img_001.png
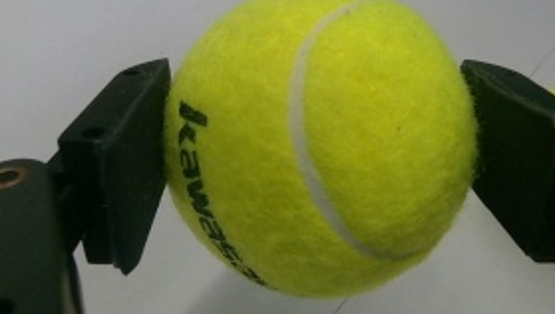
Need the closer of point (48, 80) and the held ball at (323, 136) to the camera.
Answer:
the held ball at (323, 136)
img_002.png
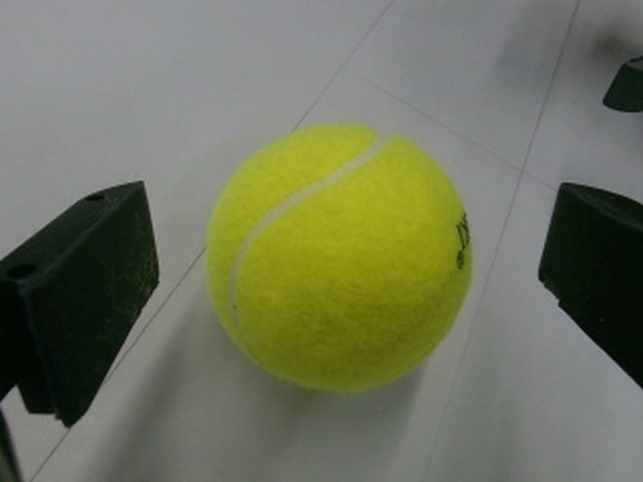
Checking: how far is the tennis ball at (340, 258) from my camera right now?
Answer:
about 0.081m
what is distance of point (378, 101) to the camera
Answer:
about 0.188m
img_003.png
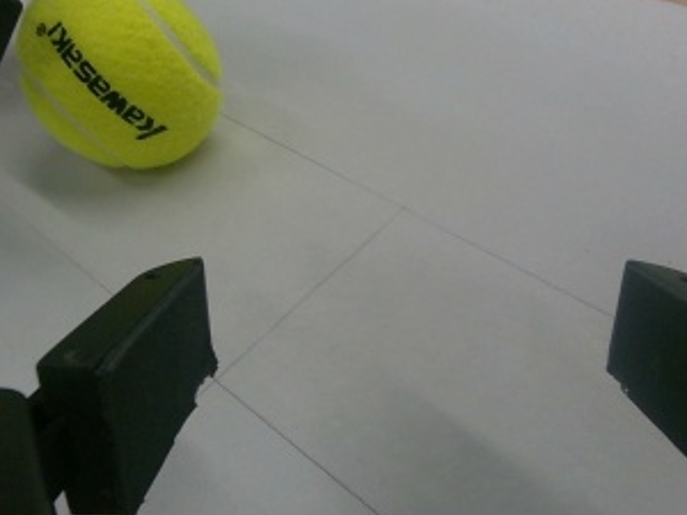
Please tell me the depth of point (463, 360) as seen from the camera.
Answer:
about 0.144m
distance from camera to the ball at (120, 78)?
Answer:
about 0.158m
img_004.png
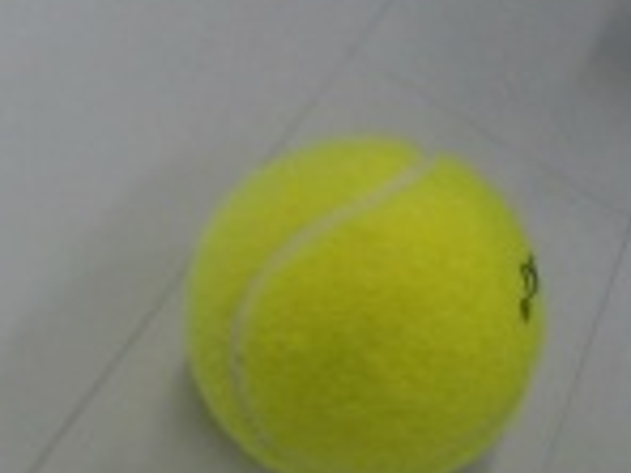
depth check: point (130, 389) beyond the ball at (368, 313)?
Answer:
yep
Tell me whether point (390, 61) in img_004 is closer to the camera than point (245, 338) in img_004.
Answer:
nope
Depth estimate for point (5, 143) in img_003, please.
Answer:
about 0.211m
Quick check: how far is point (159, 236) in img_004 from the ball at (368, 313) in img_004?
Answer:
about 0.079m
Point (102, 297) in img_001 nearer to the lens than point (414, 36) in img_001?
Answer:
nope
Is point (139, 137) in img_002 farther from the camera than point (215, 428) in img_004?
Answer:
nope
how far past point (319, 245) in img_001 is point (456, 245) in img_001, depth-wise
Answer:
about 0.108m
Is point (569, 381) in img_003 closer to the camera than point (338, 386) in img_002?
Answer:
nope
